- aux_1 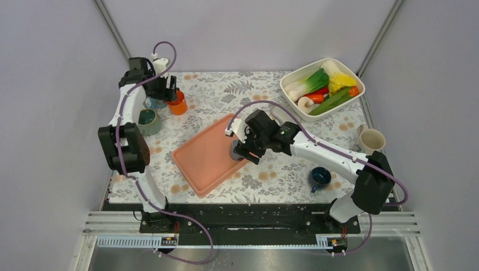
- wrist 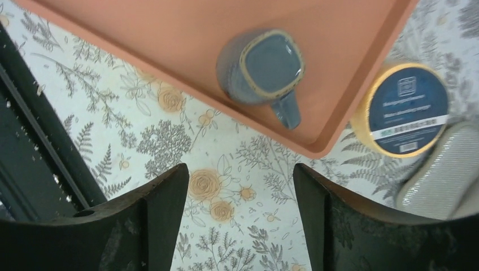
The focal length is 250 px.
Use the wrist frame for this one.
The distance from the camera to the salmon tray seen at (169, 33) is 23 cm.
